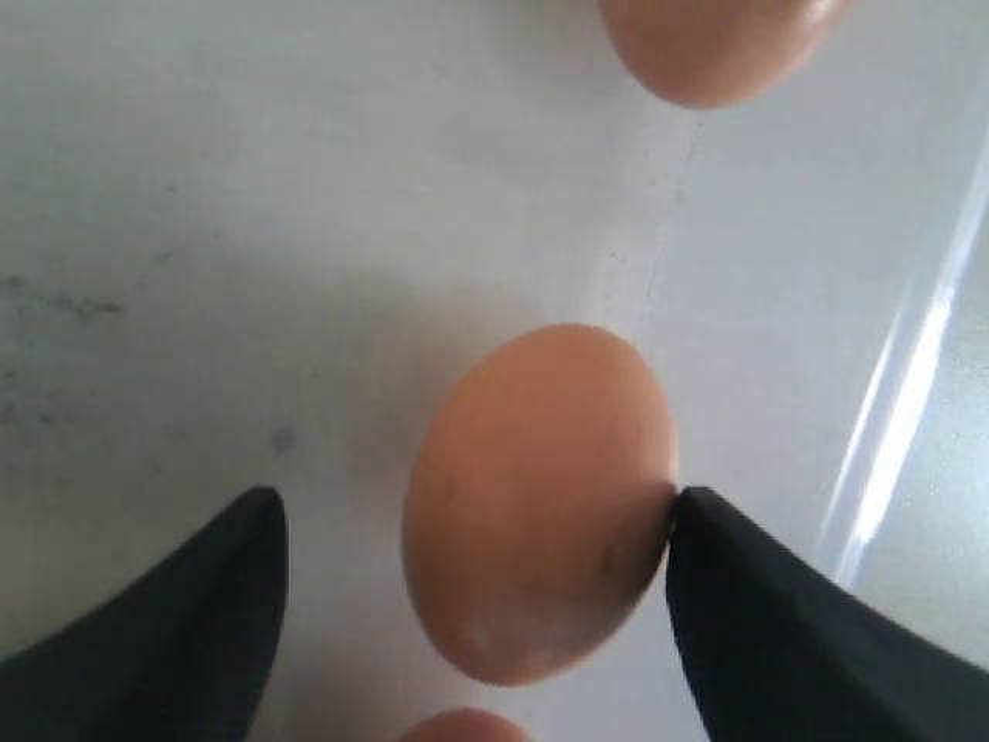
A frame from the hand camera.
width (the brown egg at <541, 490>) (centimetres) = 3.9
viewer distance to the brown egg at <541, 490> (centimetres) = 10.6
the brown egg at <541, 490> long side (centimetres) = 5.5
